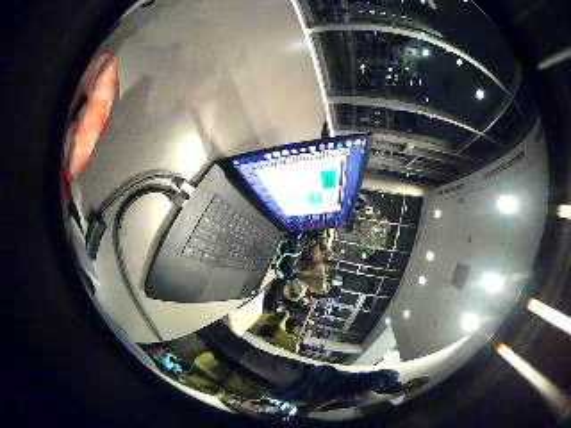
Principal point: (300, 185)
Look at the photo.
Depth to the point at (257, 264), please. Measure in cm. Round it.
33 centimetres
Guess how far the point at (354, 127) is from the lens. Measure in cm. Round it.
289 centimetres
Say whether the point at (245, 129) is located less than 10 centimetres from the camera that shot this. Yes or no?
no
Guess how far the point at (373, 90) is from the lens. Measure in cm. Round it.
304 centimetres
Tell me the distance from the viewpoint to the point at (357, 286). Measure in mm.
3851 millimetres
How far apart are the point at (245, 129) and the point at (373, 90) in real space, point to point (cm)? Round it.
423 centimetres
